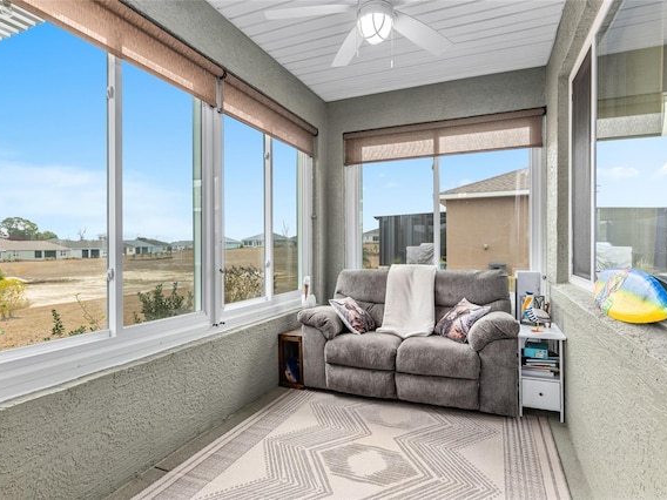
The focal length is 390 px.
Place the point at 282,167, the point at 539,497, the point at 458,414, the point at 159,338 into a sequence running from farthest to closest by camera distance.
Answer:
1. the point at 282,167
2. the point at 458,414
3. the point at 159,338
4. the point at 539,497

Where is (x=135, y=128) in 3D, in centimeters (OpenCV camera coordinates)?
(-110, -68, 216)

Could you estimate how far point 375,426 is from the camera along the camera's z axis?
2575mm

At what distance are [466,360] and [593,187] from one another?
1.32m

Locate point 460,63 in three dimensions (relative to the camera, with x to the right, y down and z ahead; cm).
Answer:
(111, -162, 346)

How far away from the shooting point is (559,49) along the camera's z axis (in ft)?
9.49

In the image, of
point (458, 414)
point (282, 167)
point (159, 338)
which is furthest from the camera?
point (282, 167)

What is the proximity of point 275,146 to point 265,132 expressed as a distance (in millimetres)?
320

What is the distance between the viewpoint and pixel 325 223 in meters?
4.31

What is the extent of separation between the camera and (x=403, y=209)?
4173 millimetres

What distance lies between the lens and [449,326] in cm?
314

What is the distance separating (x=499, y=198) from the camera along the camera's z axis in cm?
384

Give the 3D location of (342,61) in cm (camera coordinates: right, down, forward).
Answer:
(6, -128, 267)

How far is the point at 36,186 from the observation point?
1.71 meters

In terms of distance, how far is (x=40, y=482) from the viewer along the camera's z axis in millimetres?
1549

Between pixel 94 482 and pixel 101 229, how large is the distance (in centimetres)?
119

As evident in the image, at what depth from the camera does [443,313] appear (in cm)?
338

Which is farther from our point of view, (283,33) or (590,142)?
(283,33)

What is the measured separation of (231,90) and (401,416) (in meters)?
2.59

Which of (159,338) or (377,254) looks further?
(377,254)

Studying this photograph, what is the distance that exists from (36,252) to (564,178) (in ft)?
10.9

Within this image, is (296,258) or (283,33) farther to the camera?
(296,258)

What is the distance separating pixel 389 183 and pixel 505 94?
1357 mm
